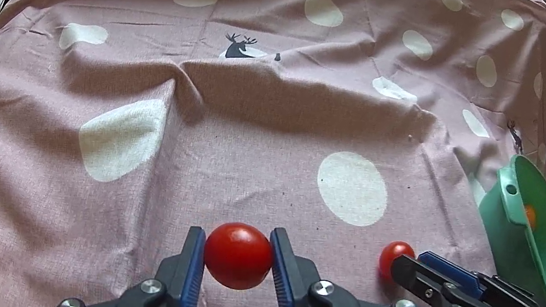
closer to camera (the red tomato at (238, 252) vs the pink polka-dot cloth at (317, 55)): red tomato
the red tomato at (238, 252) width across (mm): 28
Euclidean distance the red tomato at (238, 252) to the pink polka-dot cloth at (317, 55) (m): 0.259
